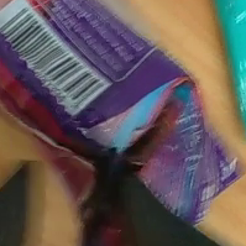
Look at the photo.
estimated 3D distance, the purple packet at pixel (72, 94) to point (177, 88):
0.030 m
viewer distance to point (141, 245):
0.089 m
distance between point (141, 245) and point (238, 7):
0.189 m
depth at the purple packet at pixel (72, 94):
0.124 m
depth at point (177, 88):
0.135 m
point (103, 228) depth value:
0.133 m
